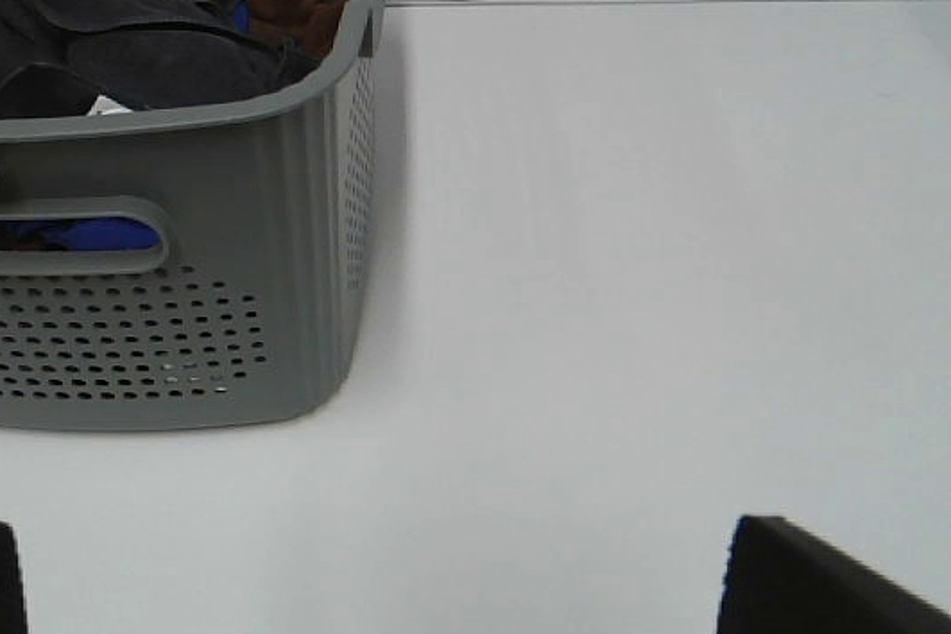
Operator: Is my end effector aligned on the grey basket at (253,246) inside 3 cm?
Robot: no
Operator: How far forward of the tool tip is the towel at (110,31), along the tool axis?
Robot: Approximately 41.6 cm.
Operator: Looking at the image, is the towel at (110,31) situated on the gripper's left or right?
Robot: Easy: left.
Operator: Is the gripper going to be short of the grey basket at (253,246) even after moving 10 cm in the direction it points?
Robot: yes
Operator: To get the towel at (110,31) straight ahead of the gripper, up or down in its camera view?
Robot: Move up in the image.
